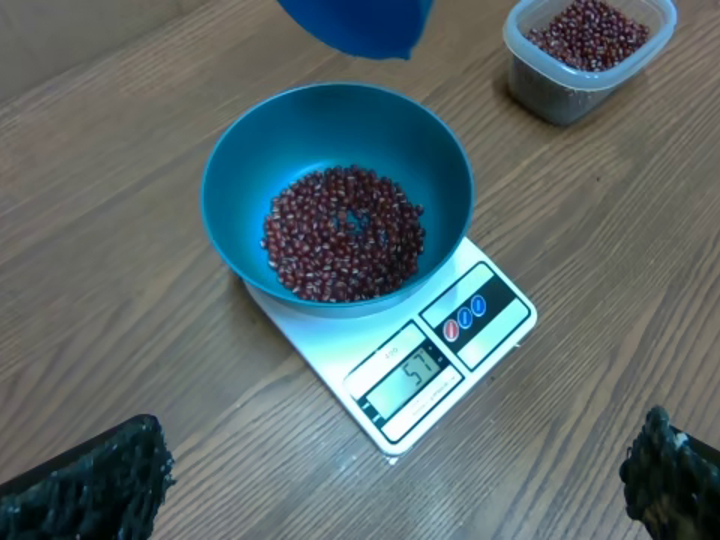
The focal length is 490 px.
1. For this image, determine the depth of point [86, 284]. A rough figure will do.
39 cm
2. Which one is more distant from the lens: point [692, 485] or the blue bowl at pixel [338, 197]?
the blue bowl at pixel [338, 197]
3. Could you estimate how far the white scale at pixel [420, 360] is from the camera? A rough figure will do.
34 cm
